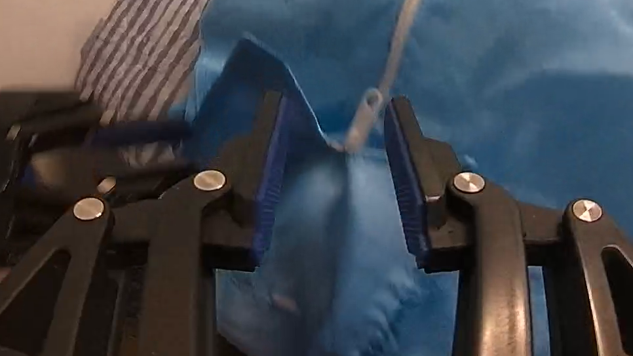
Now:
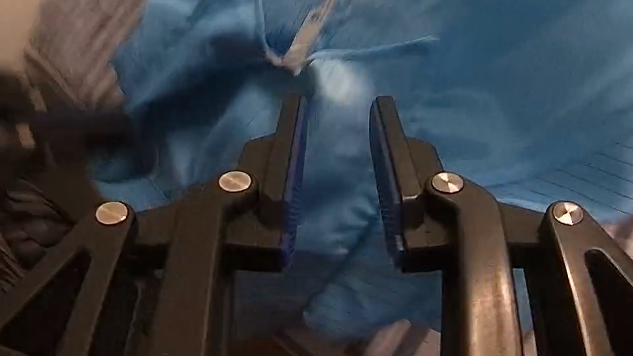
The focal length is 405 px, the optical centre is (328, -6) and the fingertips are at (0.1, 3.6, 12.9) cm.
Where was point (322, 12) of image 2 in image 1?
[379, 94]
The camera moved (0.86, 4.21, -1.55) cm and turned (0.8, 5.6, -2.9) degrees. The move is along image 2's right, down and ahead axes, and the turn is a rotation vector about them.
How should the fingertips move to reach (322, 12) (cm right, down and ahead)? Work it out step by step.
In image 1: (379, 94)
Lens distortion: small
Corrected for the turn = (379, 94) rotated by (-0.8, -5.6, 2.9) degrees = (334, 101)
Parallax in y = 101 - 12 = 89 px
Pixels from centre = 101 - (-6) = 107 px
Depth = (focal length × move down - pixels from centre × move ahead) / parallax = (405 × 4.21 - 107 × (-1.55)) / 89 = (1705.05 - (-165.85)) / 89 = 1870.9 / 89 = 21.0 cm
Right of the camera = (x - centre x) × depth / focal length = (322 - 328) × 21.0 / 405 = -0.3 cm
Down from the camera = (y - centre y) × depth / focal length = (12 - (-6)) × 21.0 / 405 = 0.9 cm
From the fingertips = (right, down, depth) - fingertips = (-0.3, 0.9, 21.0) - (0.1, 3.6, 12.9) = (-0.4, -2.7, 8.1) cm
Would closing now pinch that exact spot? no
